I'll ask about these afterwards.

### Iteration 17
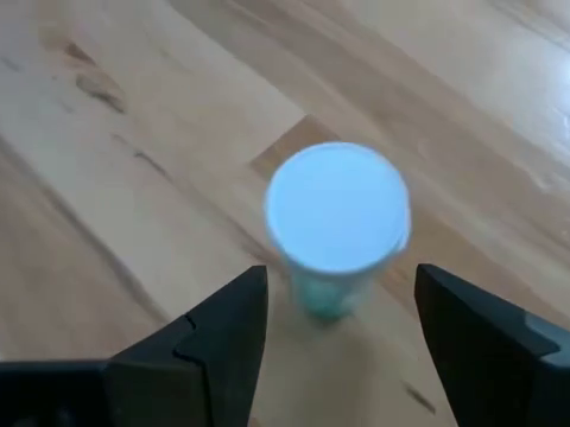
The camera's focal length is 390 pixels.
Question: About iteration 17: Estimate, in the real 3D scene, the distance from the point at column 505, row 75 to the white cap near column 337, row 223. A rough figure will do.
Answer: I'd say 136 millimetres.


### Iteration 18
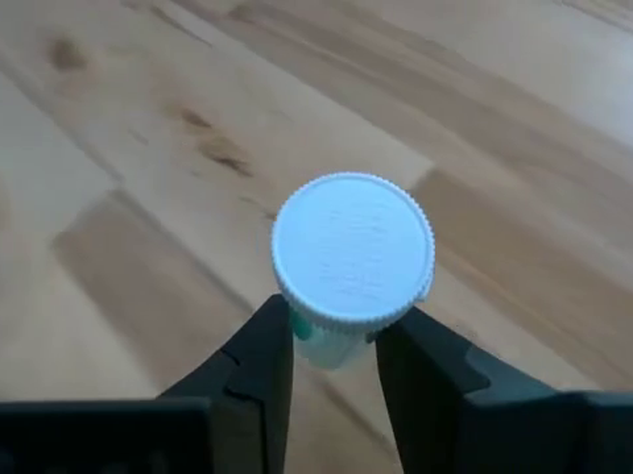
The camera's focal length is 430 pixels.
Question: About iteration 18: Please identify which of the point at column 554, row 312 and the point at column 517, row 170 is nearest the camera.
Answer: It looks like the point at column 554, row 312 is nearer.

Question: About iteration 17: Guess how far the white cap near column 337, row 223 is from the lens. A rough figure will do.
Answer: 69 millimetres, roughly.

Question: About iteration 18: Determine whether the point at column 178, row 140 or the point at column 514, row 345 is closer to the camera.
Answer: It looks like the point at column 514, row 345 is nearer.

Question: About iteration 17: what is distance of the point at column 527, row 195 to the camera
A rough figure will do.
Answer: About 135 millimetres.

